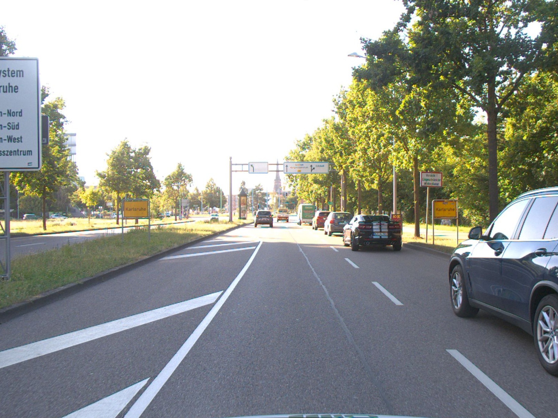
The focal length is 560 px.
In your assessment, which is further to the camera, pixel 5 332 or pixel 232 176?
pixel 232 176

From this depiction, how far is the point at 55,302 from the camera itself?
926 centimetres

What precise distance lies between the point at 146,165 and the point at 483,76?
6441cm

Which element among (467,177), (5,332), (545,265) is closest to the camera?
(545,265)

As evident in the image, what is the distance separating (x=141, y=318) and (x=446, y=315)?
4421 millimetres

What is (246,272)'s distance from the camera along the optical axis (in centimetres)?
1385

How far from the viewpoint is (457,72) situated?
56.2 feet

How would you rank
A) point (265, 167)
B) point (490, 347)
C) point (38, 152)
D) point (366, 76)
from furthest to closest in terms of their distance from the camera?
1. point (265, 167)
2. point (366, 76)
3. point (38, 152)
4. point (490, 347)

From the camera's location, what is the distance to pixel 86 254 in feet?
56.7

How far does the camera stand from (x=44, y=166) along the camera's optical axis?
34.9ft

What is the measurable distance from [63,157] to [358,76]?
3540 centimetres

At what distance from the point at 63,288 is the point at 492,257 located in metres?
7.19

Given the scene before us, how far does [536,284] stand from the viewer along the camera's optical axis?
5.76 meters

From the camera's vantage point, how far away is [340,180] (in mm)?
67395

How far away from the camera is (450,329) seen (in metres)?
7.26

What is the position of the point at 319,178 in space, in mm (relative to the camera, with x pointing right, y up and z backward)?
(4694, 3376, -64757)

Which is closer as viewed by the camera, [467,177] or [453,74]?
[453,74]

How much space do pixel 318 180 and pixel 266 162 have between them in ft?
22.2

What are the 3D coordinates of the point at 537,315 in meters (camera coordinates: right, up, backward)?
(2.66, -1.05, -5.69)

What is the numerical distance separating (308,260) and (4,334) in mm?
11048

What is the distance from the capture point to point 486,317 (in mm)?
7498

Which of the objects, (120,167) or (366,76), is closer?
(366,76)

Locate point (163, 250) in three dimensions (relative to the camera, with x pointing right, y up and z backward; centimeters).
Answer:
(-377, -128, -1856)
